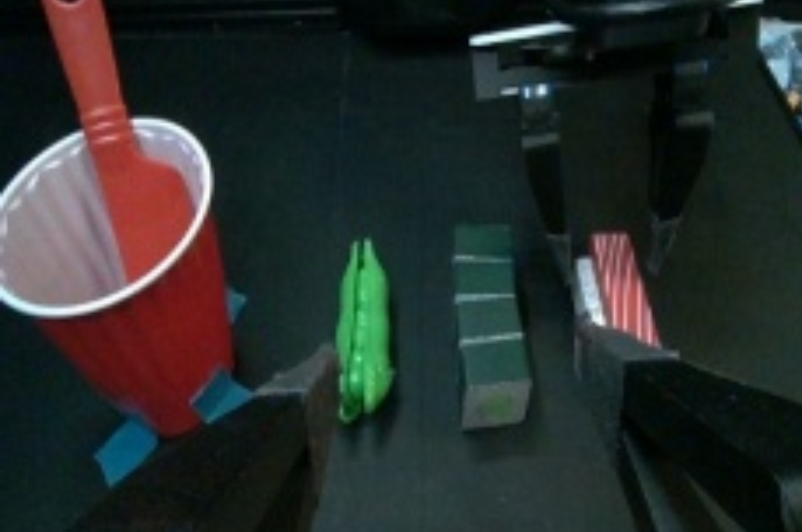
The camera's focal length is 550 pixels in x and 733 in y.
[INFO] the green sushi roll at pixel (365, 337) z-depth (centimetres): 34.6
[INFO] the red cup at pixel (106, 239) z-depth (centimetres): 32.2
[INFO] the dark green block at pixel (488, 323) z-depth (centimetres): 33.7
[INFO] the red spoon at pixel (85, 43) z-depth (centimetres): 28.2
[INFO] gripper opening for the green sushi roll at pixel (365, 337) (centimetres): 3.6
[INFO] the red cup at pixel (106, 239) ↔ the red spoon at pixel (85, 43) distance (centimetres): 8.6
